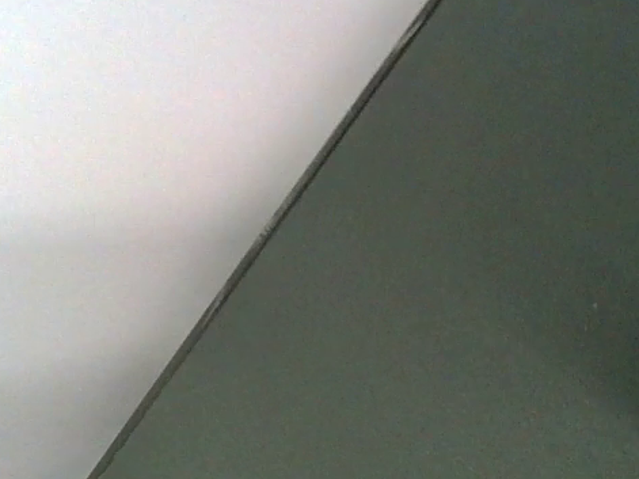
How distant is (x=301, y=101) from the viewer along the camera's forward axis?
38.9 centimetres

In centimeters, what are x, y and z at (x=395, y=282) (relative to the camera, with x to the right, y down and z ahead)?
(3.2, 1.8, 24.7)

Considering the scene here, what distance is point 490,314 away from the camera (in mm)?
208

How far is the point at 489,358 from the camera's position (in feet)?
0.659

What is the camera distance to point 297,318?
280mm

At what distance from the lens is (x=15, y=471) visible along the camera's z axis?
41.8cm

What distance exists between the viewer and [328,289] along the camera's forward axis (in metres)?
0.273

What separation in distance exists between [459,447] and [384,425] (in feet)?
0.111

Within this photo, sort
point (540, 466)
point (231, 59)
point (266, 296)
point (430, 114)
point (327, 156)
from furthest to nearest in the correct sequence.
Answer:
point (231, 59), point (327, 156), point (266, 296), point (430, 114), point (540, 466)

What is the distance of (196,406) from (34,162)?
161mm

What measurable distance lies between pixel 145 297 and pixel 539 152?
28.0cm

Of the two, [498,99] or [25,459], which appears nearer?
[498,99]

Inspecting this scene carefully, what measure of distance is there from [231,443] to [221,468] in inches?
0.48

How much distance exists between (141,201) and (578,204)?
0.263 metres

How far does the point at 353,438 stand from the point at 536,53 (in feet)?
0.577

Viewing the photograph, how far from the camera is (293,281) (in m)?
0.294

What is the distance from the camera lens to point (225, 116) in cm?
37.0

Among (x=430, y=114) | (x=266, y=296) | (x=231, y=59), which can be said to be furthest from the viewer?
(x=231, y=59)

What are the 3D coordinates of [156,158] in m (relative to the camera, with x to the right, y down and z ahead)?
(-0.098, -0.049, 0.363)

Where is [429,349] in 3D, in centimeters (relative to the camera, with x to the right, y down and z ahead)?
(4.2, 4.2, 22.0)

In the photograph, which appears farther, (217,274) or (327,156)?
(217,274)

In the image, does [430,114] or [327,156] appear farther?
[327,156]

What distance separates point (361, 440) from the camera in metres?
0.224
